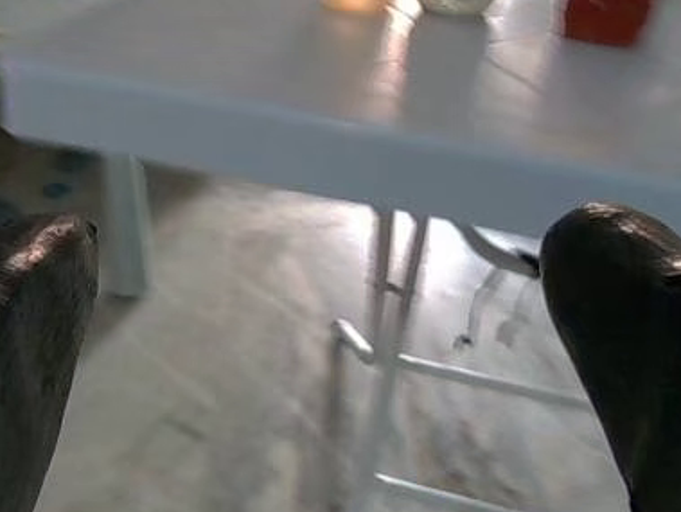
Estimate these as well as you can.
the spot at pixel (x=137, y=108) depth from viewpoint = 0.36 meters.
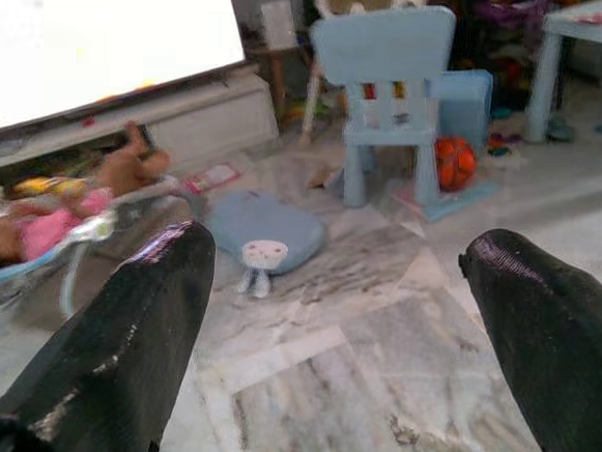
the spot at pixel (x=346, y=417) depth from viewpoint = 0.91 meters.
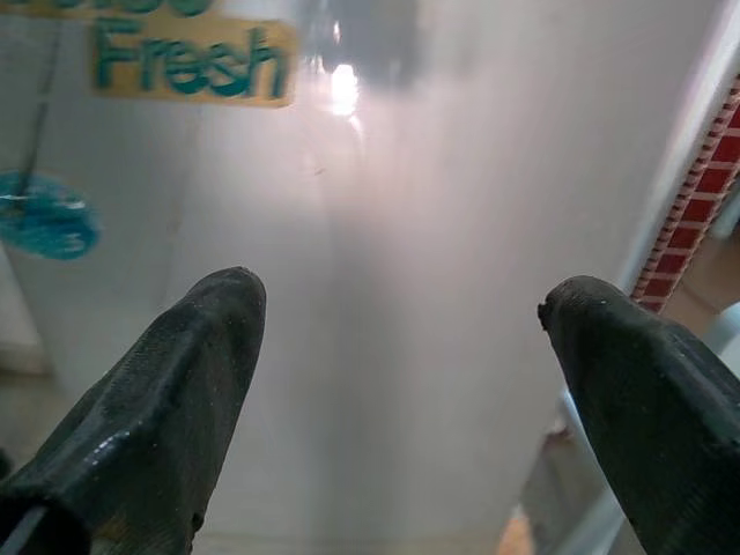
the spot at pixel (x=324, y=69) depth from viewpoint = 0.26 meters.
